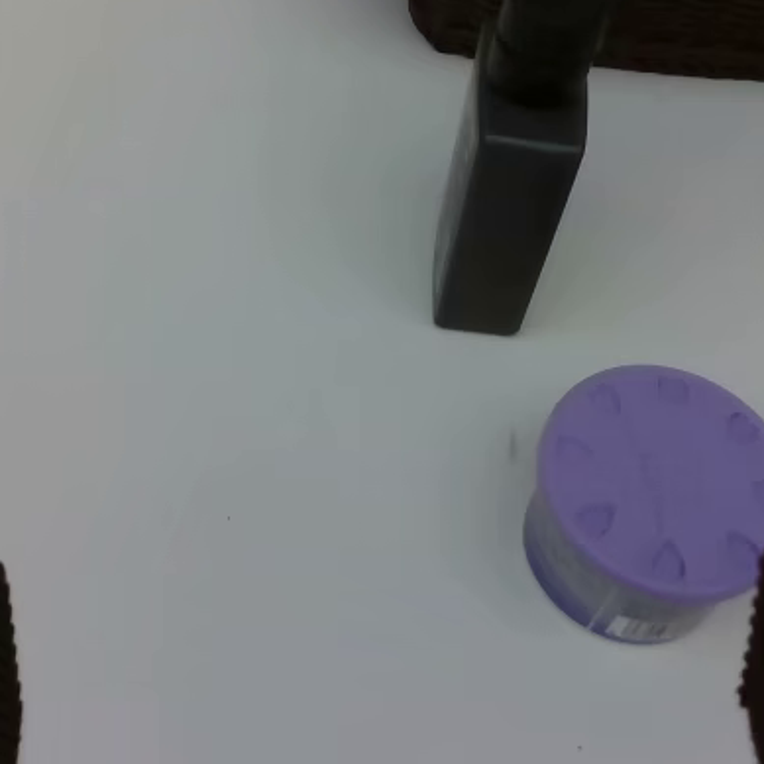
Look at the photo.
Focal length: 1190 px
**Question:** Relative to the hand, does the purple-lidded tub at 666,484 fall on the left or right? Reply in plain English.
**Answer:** Pretty sure it's right.

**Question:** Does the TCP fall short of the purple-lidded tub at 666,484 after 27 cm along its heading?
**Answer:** No

